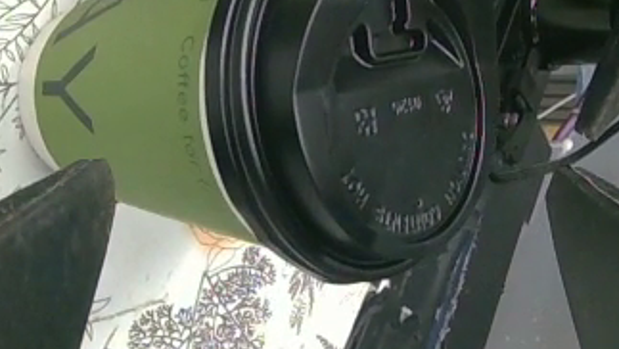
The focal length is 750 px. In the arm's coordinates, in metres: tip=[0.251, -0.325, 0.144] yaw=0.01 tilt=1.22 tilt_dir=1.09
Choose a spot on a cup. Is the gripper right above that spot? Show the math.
Cup: pixel (286, 93)
Going straight down, the gripper lands at: (315, 179)
Offset right in the image ≈ -0.009 m
Offset up in the image ≈ 0.016 m
Image right, in the arm's axes = (cos(yaw), sin(yaw)) = (cos(0.01), sin(0.01)) = (1.000, 0.010)
Image up, in the arm's axes = (-sin(yaw), cos(yaw)) = (-0.010, 1.000)
Move = offset right * image right + offset up * image up = -0.009 * (1.000, 0.010) + 0.016 * (-0.010, 1.000) = (-0.009, 0.016) m
New position = tip + move = (0.251, -0.325) + (-0.009, 0.016) = (0.242, -0.309) m
Length of the move = sqrt((-0.009)^2 + 0.016^2) = 0.018 m
Lined up (within 0.02 m)? 0.018 < 0.02, so yes
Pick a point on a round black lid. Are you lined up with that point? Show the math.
Round black lid: pixel (349, 45)
Going straight down, the gripper lands at: (315, 179)
Offset right in the image ≈ 0.007 m
Offset up in the image ≈ 0.028 m
Image right, in the arm's axes = (cos(yaw), sin(yaw)) = (cos(0.01), sin(0.01)) = (1.000, 0.010)
Image up, in the arm's axes = (-sin(yaw), cos(yaw)) = (-0.010, 1.000)
Move = offset right * image right + offset up * image up = 0.007 * (1.000, 0.010) + 0.028 * (-0.010, 1.000) = (0.007, 0.028) m
New position = tip + move = (0.251, -0.325) + (0.007, 0.028) = (0.258, -0.297) m
Length of the move = sqrt(0.007^2 + 0.028^2) = 0.029 m
Lined up (within 0.02 m)? 0.029 >= 0.02, so no
